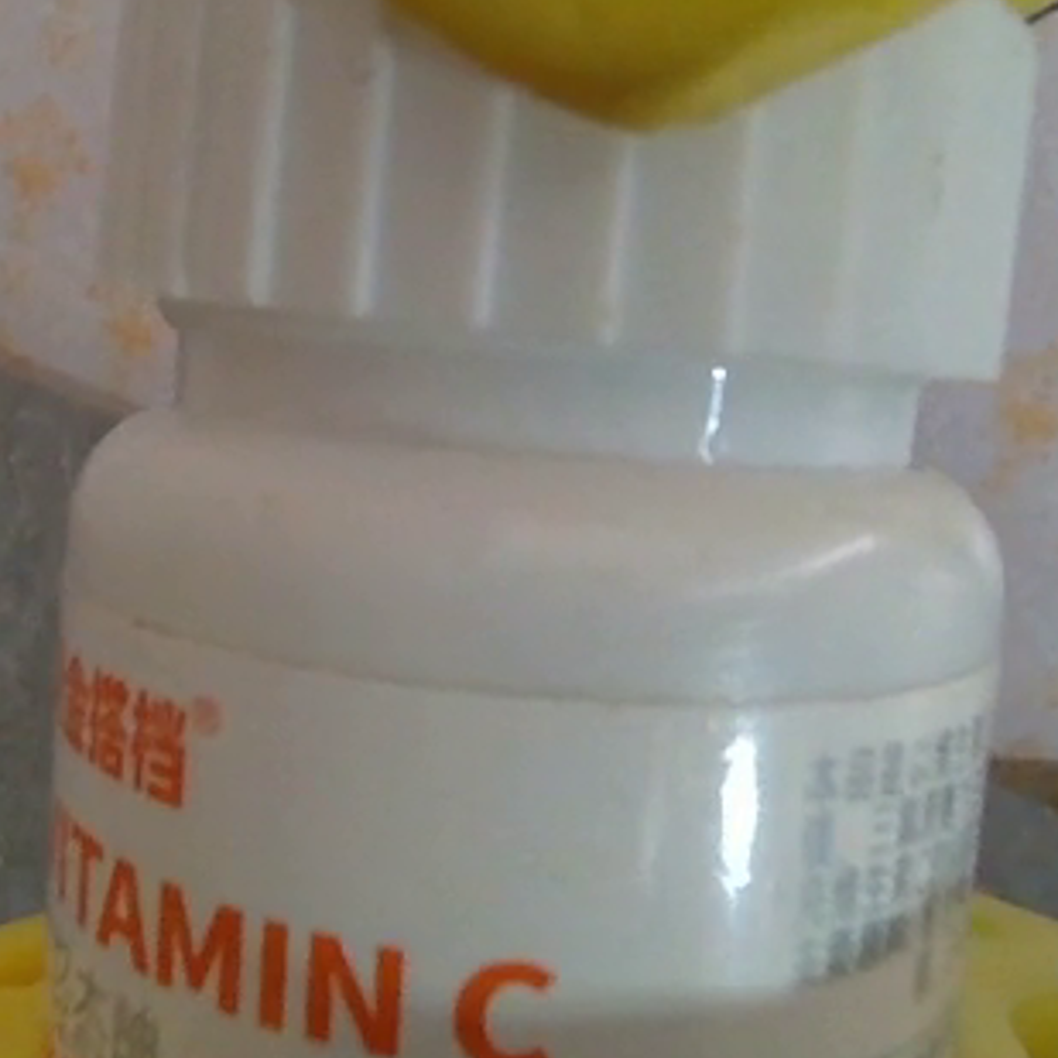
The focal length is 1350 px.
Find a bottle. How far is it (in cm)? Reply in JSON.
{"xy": [529, 618], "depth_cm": 5.0}
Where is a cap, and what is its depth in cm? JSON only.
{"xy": [323, 166], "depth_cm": 5.3}
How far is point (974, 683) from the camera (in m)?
0.060
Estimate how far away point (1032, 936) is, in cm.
7.6
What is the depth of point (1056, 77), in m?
0.565
